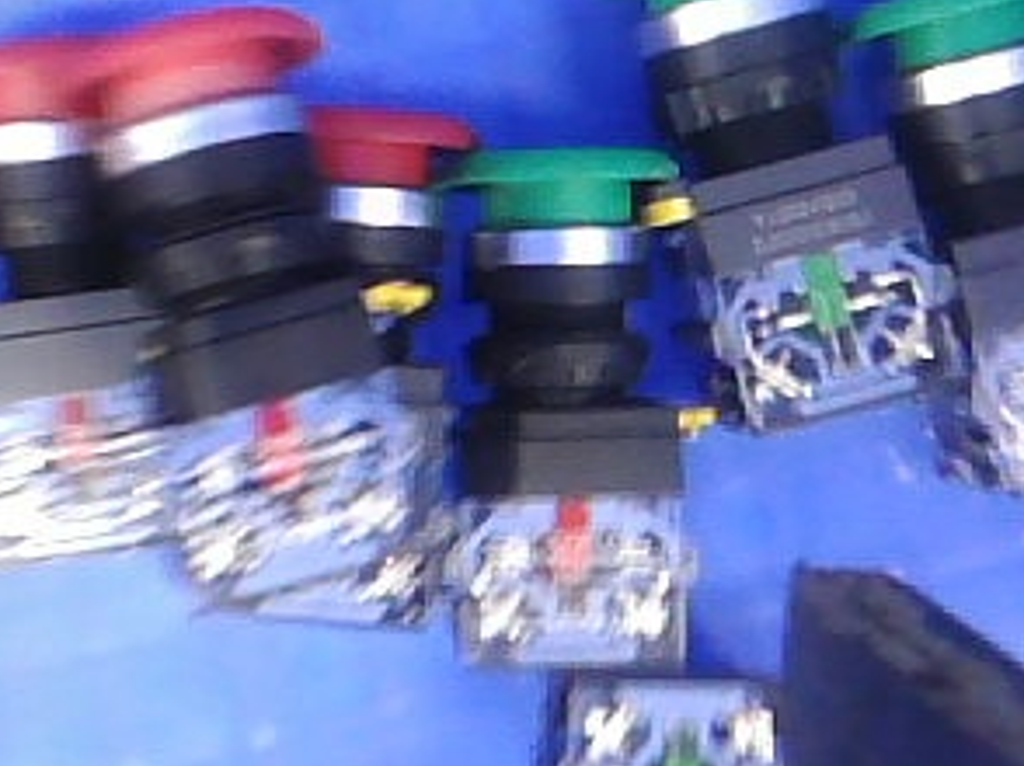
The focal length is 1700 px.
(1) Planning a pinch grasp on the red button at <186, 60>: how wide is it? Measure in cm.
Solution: 1.2 cm
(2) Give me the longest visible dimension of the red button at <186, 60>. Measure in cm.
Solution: 3.3 cm
